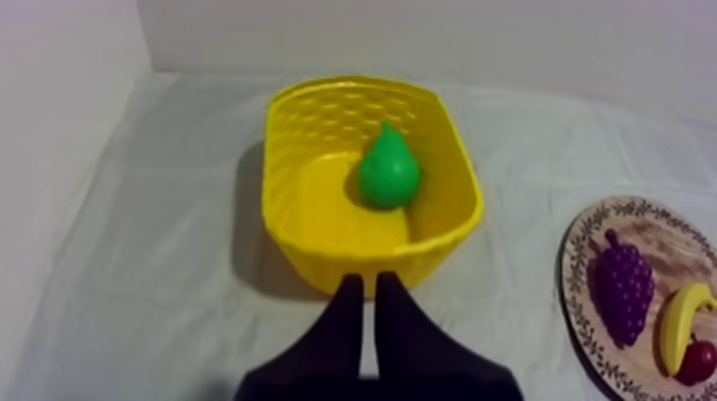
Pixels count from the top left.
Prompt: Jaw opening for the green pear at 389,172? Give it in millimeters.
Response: 70 mm

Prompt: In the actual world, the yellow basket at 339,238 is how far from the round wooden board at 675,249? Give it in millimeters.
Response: 475 mm

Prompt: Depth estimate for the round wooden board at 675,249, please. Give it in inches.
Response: 18.0 in

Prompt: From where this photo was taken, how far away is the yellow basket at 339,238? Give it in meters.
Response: 0.450 m

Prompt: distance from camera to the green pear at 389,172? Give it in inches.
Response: 17.7 in

